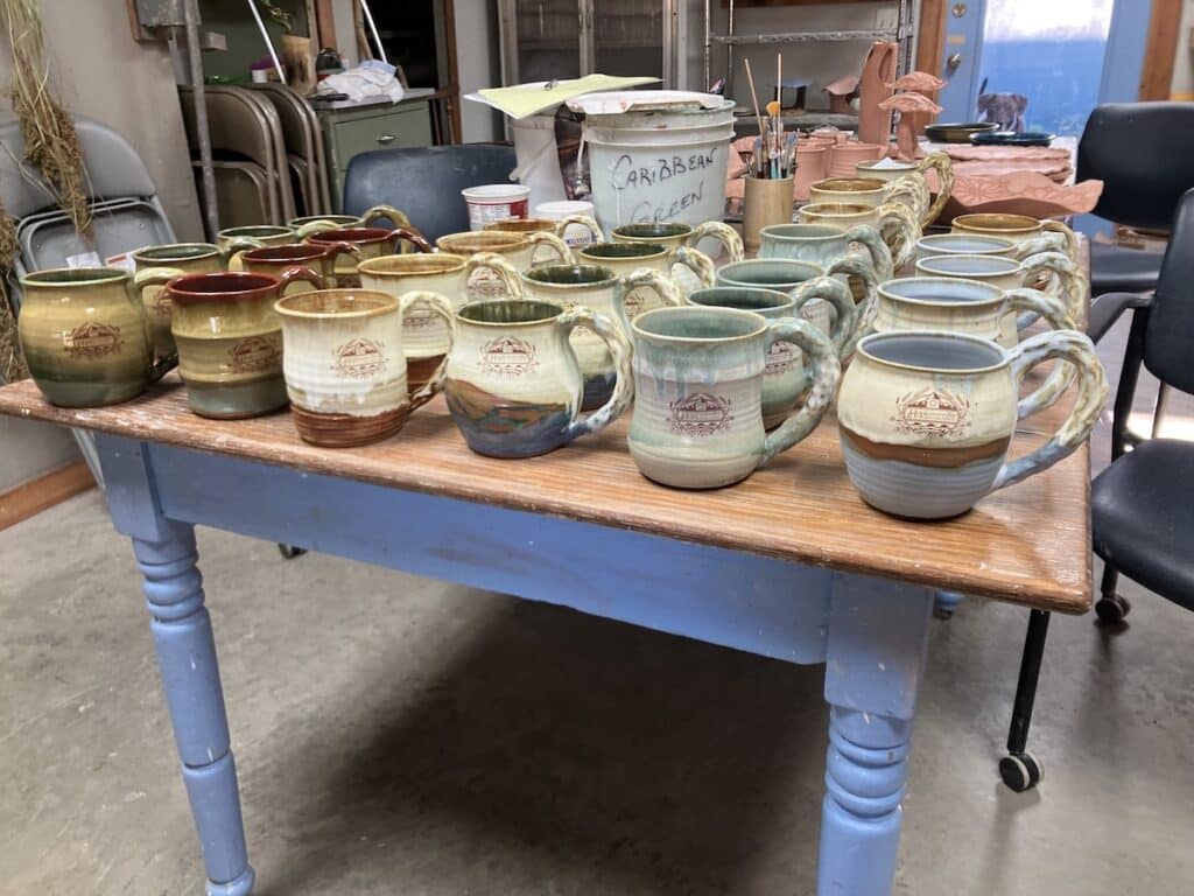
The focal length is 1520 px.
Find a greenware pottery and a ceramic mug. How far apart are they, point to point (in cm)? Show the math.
Greenware pottery: at (715, 393), depth ≈ 85.8 cm
Ceramic mug: at (952, 415), depth ≈ 81.6 cm
Offset across the image ≈ 12.5 cm
Depth offset = 85.8 - 81.6 = 4.2 cm
Distance = √(offset across the image² + depth offset²) = √(12.5² + 4.2²) = 13.2 cm
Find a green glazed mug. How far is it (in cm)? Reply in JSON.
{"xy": [89, 336], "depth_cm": 98.4}
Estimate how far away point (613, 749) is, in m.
1.359
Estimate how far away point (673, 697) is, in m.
1.439
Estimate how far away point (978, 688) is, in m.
1.439
